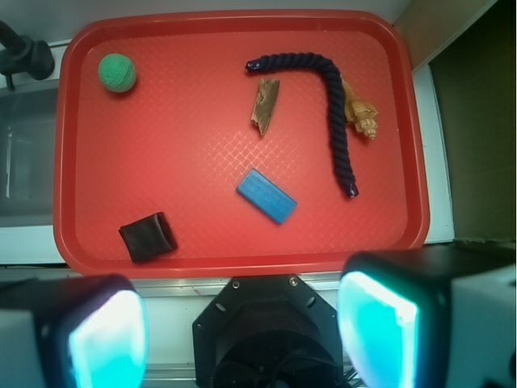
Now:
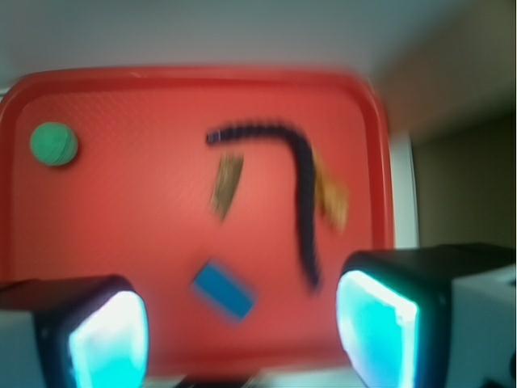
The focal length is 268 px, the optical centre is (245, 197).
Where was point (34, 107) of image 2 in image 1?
[98, 51]
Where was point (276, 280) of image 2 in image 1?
[313, 190]
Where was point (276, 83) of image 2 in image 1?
[304, 23]
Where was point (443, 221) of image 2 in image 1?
[467, 132]
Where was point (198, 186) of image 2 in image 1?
[239, 108]
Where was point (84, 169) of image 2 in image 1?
[141, 97]
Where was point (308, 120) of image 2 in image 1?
[334, 52]
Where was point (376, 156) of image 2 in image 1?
[399, 80]
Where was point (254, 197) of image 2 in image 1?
[290, 117]
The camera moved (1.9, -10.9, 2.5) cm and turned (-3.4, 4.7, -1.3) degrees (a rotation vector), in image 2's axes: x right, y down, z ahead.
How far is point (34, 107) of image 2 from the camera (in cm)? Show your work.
Same point in image 1: (98, 51)
Lens distortion: too large to triangulate
Depth by eye ≈ 26.1 cm
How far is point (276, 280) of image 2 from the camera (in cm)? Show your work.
Same point in image 1: (313, 190)
Lens distortion: small
With the camera's turn undone = (313, 190) rotated by (3.4, -4.7, 1.3) degrees = (291, 176)
Parallax in y = 176 − 280 = -104 px
Pixels from centre = 176 − 197 = -21 px
Depth = (focal length × move down − pixels from centre × move ahead) ÷ parallax = (268 × (-10.9) − (-21) × 2.5) ÷ (-104) = (-2921.2 − (-52.5)) ÷ (-104) = -2868.7 ÷ (-104) = 27.6 cm
